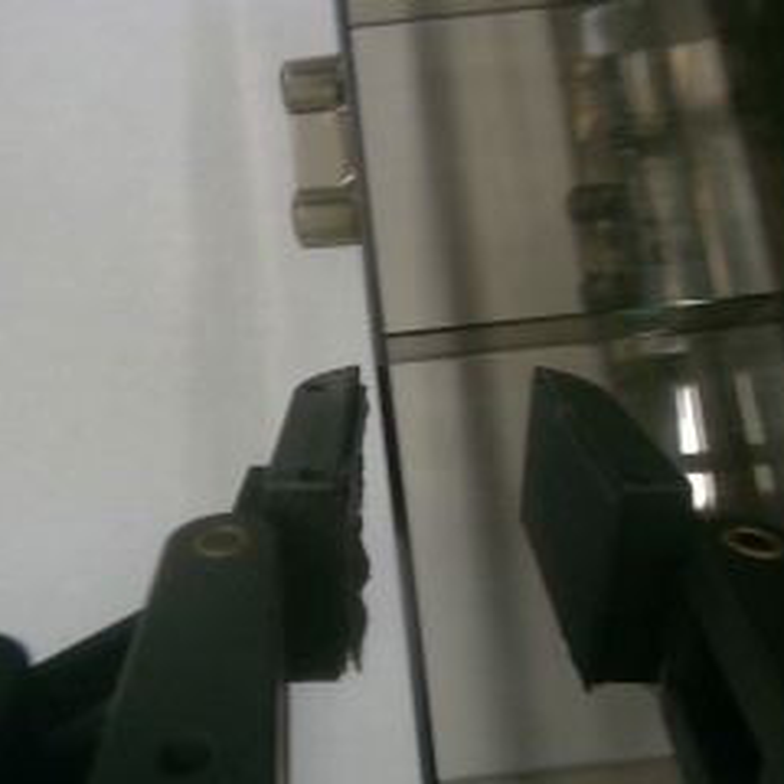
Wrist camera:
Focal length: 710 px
Determine the physical width of the small knob located at <325, 204>.
Just about 10 millimeters.

How far away from the viewer does the small knob located at <325, 204> sit?
The camera is 117 millimeters from the small knob located at <325, 204>.

